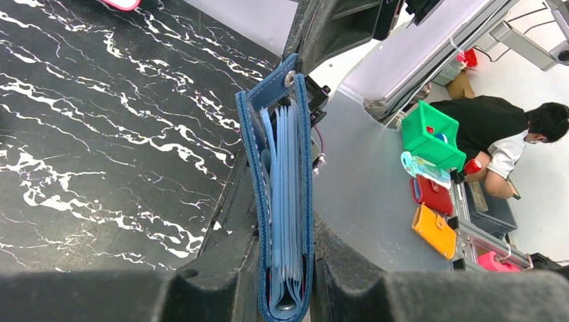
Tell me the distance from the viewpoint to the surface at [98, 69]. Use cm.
About 53.0 centimetres
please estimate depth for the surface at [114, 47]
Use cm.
About 56.9 centimetres
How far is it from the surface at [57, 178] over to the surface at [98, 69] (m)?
About 0.206 metres
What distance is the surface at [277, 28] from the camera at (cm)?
About 77.7 centimetres
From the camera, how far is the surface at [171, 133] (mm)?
About 530 millimetres
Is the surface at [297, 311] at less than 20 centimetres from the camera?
Yes
